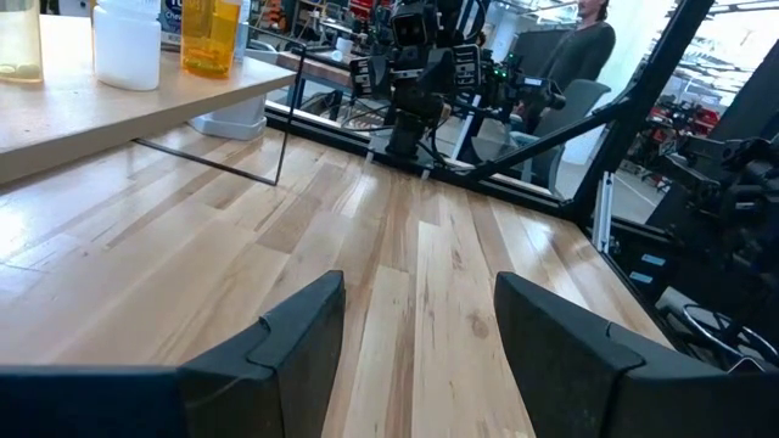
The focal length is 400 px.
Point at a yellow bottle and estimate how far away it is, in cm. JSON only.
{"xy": [199, 37], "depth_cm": 30.6}
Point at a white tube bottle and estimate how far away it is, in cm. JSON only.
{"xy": [128, 34], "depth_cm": 22.1}
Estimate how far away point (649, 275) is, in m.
0.779
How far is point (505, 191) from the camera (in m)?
0.748
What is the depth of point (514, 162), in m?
0.722
